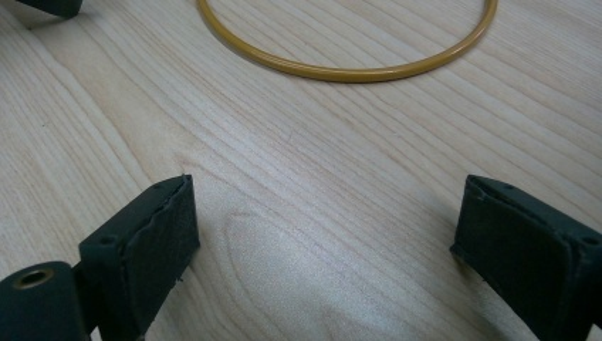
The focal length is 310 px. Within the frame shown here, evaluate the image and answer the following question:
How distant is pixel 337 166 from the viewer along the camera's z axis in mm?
124

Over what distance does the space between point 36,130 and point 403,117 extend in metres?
0.16

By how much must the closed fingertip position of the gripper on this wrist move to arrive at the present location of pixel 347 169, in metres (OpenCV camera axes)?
(0.010, -0.007, 0.012)

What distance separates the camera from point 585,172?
12.6 centimetres

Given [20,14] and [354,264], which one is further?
[20,14]

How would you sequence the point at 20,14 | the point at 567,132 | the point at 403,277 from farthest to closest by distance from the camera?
1. the point at 20,14
2. the point at 567,132
3. the point at 403,277

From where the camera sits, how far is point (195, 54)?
0.16 metres

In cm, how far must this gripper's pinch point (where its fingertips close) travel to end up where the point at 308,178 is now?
1.2

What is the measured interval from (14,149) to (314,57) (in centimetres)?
13.7

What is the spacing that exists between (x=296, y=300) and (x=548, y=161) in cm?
11.8

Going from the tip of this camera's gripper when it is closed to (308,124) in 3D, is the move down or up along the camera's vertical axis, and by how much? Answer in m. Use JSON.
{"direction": "up", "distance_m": 0.026}

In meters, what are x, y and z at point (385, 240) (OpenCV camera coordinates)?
(0.030, 0.025, 0.110)

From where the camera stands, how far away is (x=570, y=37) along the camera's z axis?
16.4 cm

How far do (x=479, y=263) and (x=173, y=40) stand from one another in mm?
167

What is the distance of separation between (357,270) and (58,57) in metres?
0.17

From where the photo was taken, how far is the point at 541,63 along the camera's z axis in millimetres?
154

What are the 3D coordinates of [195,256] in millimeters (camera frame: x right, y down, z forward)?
(-36, 30, 106)

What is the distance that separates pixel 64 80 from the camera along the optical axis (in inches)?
5.73

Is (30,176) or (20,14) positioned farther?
(20,14)

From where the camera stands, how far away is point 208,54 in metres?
0.16

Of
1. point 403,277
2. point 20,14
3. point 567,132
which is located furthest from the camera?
point 20,14

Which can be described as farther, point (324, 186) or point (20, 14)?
point (20, 14)

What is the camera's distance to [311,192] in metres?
0.12

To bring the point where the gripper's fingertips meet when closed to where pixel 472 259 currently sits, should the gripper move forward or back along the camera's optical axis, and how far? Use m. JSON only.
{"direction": "back", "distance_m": 0.027}

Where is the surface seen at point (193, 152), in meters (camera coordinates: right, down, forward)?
(-0.044, -0.007, 0.127)

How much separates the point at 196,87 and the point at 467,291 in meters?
0.14

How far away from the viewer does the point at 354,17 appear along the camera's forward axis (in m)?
0.17
